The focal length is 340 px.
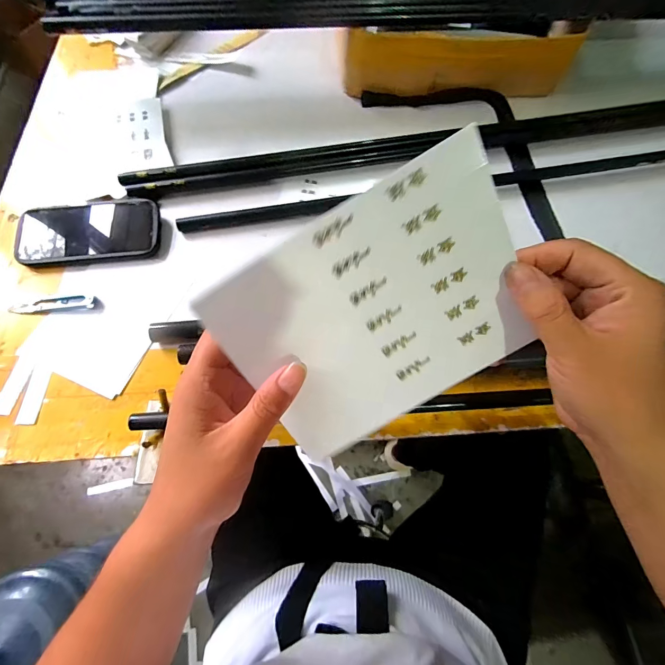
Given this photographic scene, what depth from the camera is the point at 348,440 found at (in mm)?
217

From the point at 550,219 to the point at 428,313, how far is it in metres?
0.390

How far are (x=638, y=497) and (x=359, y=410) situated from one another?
0.564 feet

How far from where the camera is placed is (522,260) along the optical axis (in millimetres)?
181

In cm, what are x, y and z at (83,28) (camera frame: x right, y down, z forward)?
(-31.2, -38.1, 42.2)

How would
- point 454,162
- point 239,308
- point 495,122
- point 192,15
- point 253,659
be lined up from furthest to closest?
1. point 495,122
2. point 192,15
3. point 253,659
4. point 239,308
5. point 454,162

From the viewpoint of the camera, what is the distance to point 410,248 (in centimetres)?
17.9

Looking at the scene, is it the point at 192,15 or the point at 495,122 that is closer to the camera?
the point at 192,15

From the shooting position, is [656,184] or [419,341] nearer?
[419,341]

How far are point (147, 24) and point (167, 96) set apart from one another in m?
0.088

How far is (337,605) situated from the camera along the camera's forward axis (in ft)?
1.123

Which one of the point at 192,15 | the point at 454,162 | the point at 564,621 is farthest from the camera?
the point at 564,621

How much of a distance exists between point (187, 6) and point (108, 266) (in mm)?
369

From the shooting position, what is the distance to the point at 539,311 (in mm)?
174

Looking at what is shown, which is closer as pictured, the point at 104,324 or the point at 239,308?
the point at 239,308

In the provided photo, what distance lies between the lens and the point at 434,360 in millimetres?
206

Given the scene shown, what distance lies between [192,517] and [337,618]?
25.8 cm

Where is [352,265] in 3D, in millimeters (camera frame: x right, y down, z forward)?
(11, -36, 181)

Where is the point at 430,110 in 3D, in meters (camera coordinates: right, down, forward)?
(0.161, -0.365, 0.553)

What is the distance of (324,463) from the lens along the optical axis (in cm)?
99.8

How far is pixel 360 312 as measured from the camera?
0.629ft

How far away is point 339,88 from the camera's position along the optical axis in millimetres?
553

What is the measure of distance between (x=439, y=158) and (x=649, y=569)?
1.011 ft
